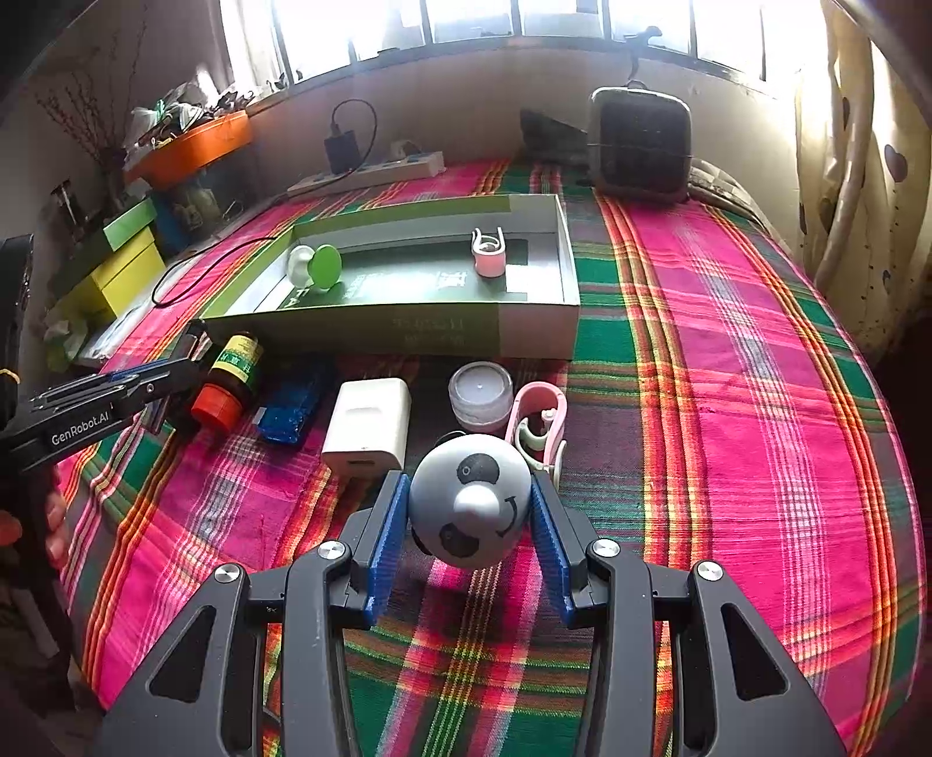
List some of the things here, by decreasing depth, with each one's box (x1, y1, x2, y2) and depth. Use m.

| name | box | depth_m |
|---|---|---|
| white power strip | [287, 152, 445, 197] | 0.428 |
| black square speaker | [588, 87, 692, 203] | 0.273 |
| green and white box | [204, 194, 580, 359] | 0.241 |
| green and white knob | [287, 244, 342, 291] | 0.239 |
| pink clip | [472, 227, 506, 278] | 0.232 |
| blue plastic object | [257, 359, 333, 445] | 0.168 |
| brown bottle with red cap | [190, 332, 263, 434] | 0.166 |
| pink clip | [505, 381, 567, 475] | 0.148 |
| white power adapter | [322, 378, 411, 478] | 0.137 |
| blue plastic object | [530, 480, 576, 627] | 0.080 |
| blue plastic object | [364, 474, 411, 625] | 0.079 |

